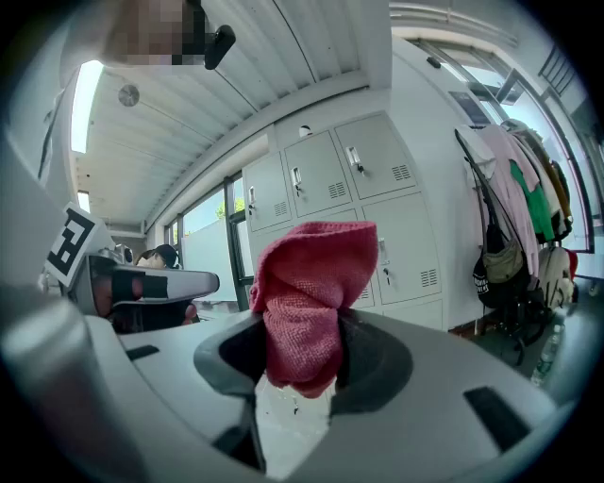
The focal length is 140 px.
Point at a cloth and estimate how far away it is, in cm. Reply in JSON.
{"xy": [307, 293], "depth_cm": 7.1}
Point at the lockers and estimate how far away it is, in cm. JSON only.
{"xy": [359, 190], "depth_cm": 59.2}
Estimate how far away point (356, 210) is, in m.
0.592
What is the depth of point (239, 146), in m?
1.611
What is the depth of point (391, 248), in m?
0.528
